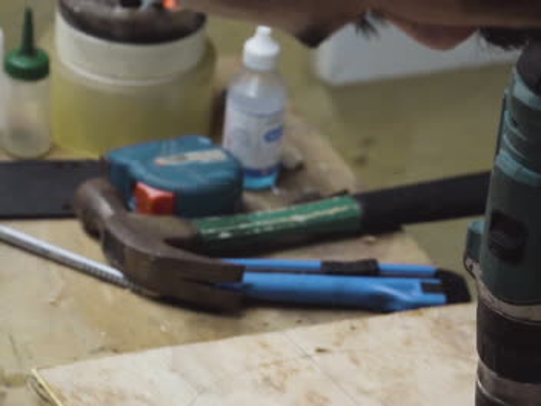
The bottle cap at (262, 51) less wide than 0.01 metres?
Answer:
No.
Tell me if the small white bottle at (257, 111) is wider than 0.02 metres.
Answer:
Yes.
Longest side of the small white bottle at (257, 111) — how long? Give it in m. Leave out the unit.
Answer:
0.10
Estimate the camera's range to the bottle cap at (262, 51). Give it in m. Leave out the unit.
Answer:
1.24
